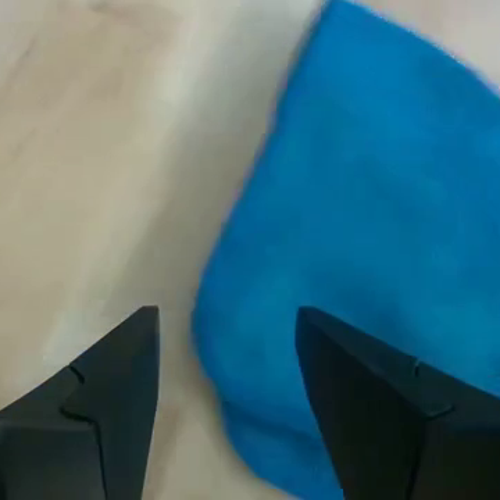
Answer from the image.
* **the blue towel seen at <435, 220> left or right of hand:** Right.
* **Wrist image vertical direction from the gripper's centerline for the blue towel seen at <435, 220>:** Up.
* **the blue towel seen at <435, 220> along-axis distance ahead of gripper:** 42 millimetres.
